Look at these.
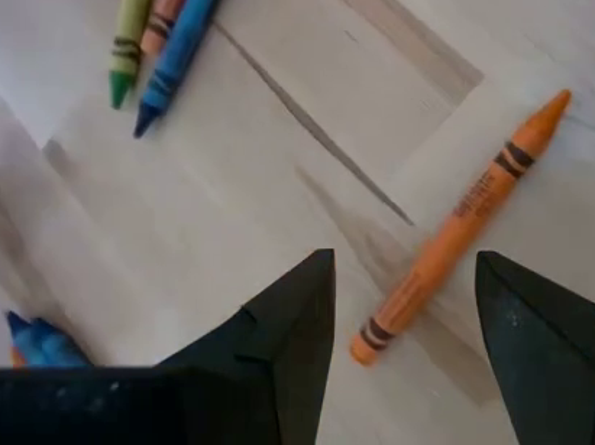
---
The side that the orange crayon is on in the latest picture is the right.
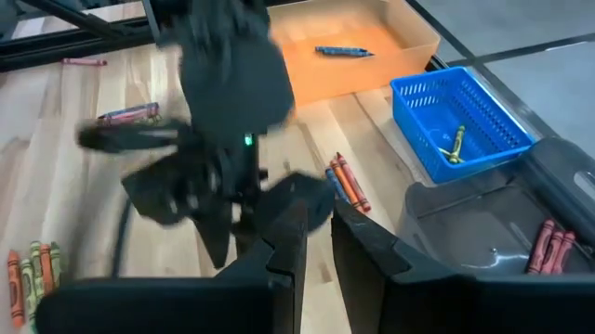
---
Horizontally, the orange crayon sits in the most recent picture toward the left.
